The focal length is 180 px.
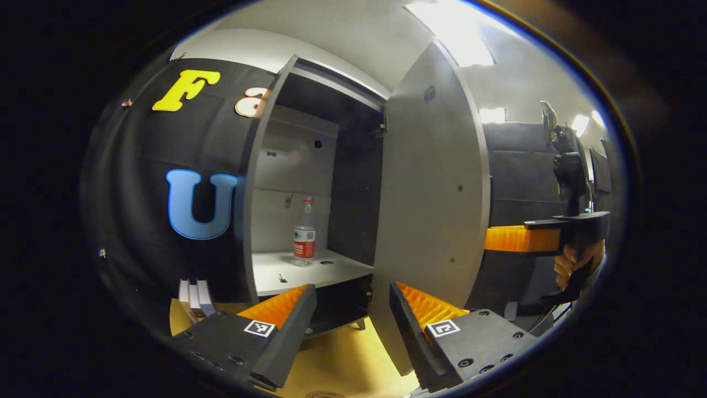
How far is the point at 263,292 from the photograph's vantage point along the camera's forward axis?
29.7cm

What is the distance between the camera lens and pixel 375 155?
1.909 ft

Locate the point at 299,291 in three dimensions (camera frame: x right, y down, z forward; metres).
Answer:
(-0.046, 0.090, 0.130)

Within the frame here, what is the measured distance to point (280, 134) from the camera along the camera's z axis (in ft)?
1.937

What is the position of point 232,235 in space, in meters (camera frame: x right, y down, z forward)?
(-0.502, 0.168, 0.607)

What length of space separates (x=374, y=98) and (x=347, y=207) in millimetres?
471

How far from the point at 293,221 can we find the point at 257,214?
0.144 m

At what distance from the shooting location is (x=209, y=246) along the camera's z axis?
0.525 meters

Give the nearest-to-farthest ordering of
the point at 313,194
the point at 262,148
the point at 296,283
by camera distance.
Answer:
the point at 296,283
the point at 262,148
the point at 313,194

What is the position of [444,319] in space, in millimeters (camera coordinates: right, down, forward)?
(59, 87, 77)

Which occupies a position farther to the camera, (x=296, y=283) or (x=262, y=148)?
(x=262, y=148)

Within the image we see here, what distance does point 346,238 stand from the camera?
2.188 feet

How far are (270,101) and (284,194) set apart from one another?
1.329ft

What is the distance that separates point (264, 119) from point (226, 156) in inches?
19.35

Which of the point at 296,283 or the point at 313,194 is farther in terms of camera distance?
the point at 313,194

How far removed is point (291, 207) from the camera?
0.635 m

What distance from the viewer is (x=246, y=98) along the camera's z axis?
0.622m

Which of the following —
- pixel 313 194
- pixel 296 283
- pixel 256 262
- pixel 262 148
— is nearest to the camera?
pixel 296 283

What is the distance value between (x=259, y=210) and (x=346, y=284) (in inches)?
17.19

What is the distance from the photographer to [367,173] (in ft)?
2.002

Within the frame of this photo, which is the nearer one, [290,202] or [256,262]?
[256,262]

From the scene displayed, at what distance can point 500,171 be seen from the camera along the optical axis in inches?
24.65

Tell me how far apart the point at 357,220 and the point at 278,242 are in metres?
0.312
